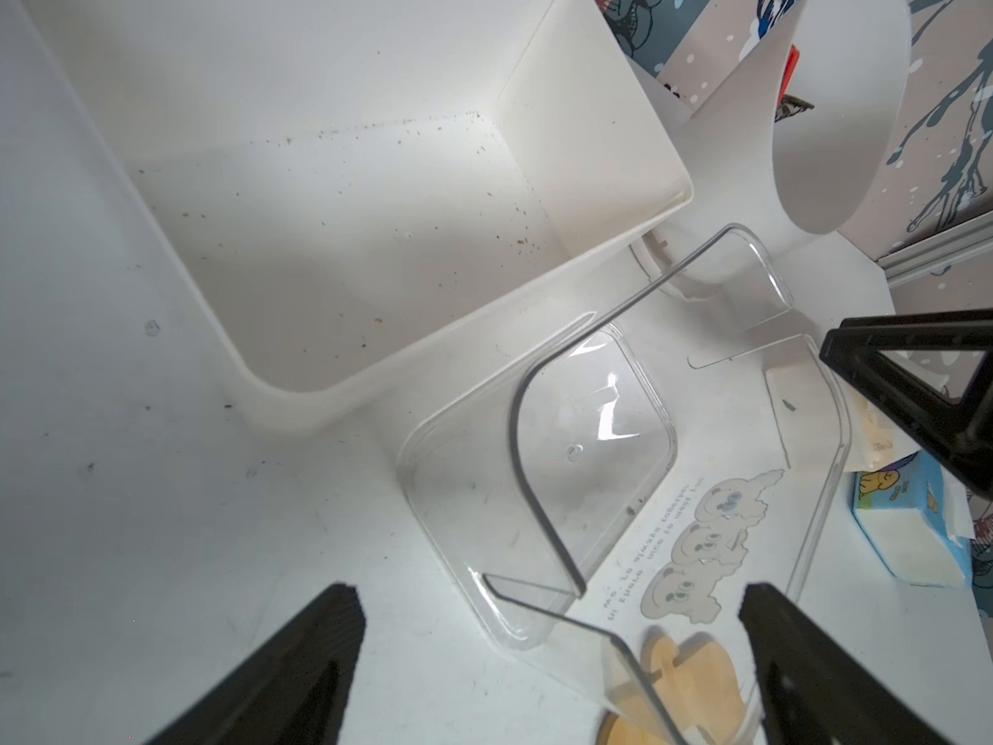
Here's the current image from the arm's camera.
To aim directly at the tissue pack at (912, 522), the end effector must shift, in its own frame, down.
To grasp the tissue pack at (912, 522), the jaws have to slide right.
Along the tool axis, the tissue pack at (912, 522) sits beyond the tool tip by 214mm.
